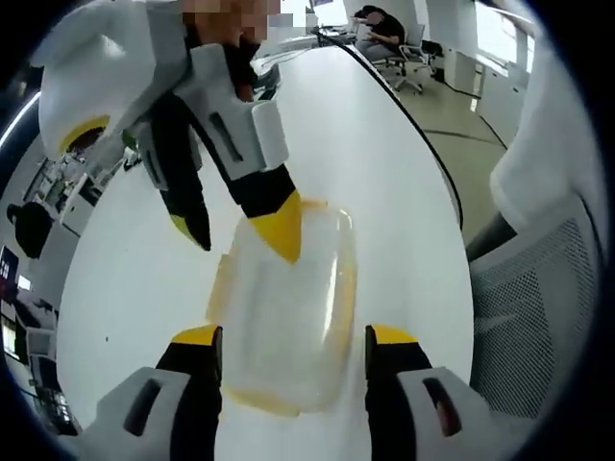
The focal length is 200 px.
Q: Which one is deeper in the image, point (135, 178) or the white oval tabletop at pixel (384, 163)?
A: Point (135, 178)
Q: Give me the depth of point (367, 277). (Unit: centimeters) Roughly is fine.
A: 21 centimeters
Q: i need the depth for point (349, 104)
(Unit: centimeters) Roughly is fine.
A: 41 centimeters
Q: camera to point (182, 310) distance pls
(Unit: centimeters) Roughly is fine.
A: 23 centimeters
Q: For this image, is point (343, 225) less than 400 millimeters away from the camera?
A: Yes
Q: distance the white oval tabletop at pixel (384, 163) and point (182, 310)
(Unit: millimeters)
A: 375 millimeters
